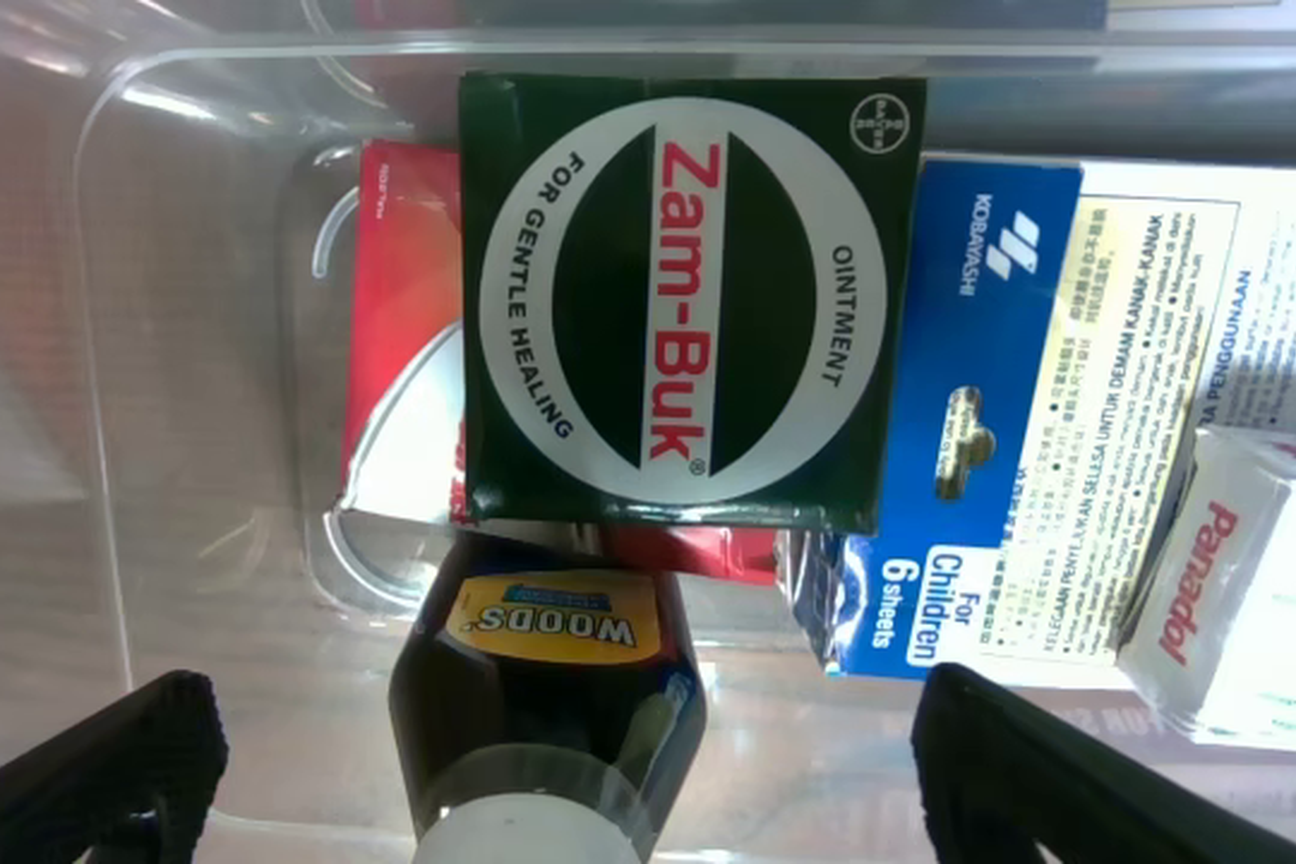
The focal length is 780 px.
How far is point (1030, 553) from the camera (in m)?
0.146
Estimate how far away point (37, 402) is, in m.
0.182
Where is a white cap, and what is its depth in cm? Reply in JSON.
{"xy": [507, 829], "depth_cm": 9.3}
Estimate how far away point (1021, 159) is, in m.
0.131
